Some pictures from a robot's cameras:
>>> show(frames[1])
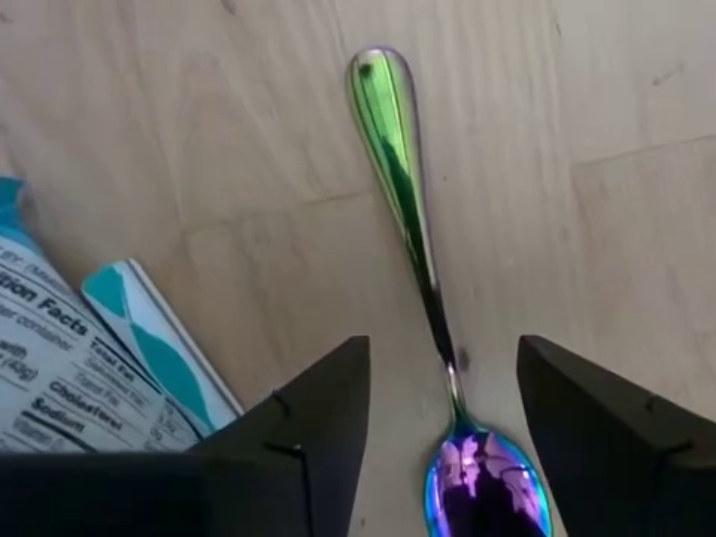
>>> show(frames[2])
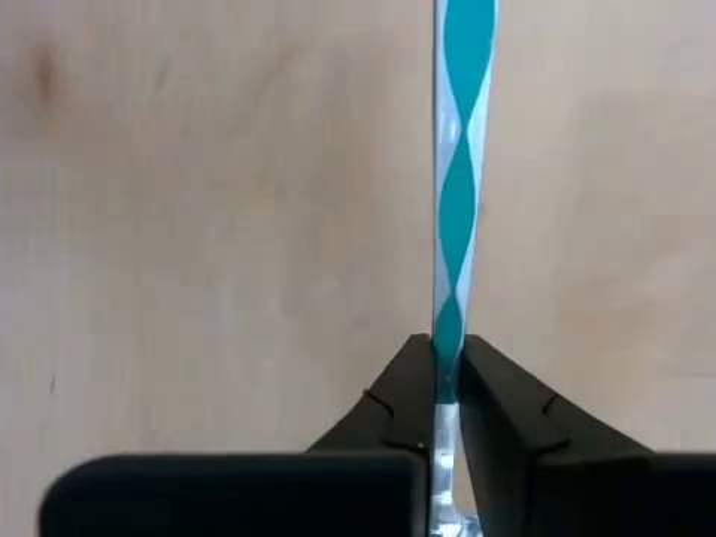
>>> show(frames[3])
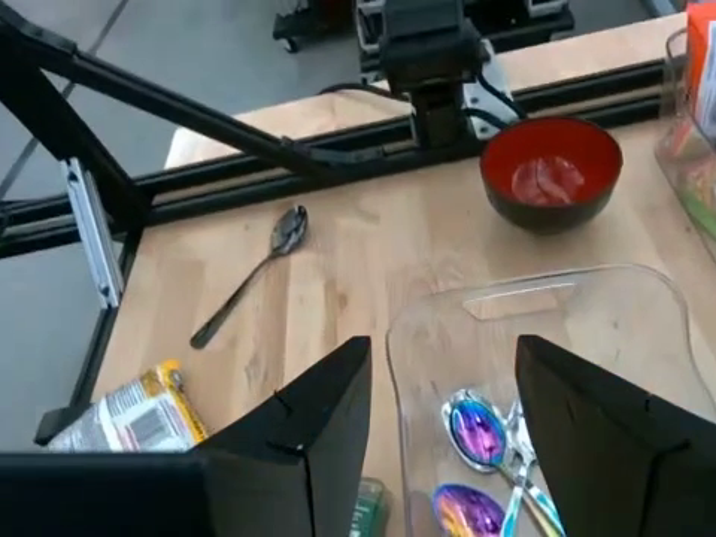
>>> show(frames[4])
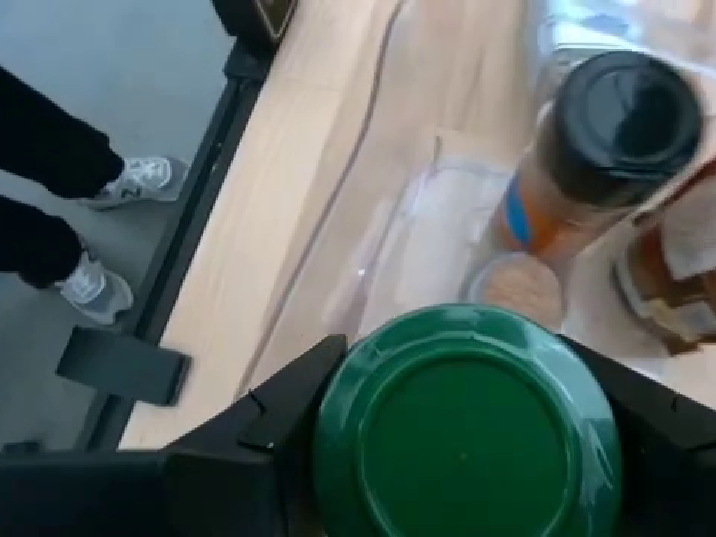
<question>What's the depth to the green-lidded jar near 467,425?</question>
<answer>approximately 68 mm</answer>
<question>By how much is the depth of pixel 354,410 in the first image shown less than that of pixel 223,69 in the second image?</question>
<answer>53 mm</answer>
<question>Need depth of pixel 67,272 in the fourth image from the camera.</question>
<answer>approximately 963 mm</answer>
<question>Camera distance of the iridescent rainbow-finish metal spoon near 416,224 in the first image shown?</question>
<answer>approximately 114 mm</answer>
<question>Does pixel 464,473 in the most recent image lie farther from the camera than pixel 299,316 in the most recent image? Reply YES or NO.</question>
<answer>NO</answer>
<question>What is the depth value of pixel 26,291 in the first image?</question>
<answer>approximately 104 mm</answer>
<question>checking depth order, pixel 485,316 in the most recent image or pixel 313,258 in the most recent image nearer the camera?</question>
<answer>pixel 485,316 in the most recent image</answer>
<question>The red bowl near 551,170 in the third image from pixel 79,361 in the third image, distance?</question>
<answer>approximately 476 mm</answer>
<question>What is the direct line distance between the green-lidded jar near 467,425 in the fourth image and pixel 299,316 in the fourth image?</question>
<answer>approximately 177 mm</answer>
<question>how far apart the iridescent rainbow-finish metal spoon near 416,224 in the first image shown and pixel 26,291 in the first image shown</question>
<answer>approximately 84 mm</answer>
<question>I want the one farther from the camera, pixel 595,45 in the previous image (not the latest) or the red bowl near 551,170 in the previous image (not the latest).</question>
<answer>pixel 595,45 in the previous image (not the latest)</answer>
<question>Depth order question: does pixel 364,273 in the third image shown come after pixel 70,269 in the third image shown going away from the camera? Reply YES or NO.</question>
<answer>NO</answer>
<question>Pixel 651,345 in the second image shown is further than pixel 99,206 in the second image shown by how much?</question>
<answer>approximately 23 mm</answer>
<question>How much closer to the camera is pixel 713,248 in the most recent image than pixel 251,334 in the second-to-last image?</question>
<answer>287 mm</answer>
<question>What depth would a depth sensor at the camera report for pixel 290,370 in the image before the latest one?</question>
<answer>approximately 412 mm</answer>
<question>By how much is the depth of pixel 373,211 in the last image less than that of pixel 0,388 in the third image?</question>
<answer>1369 mm</answer>
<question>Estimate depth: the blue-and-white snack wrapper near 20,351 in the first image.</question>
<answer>approximately 95 mm</answer>
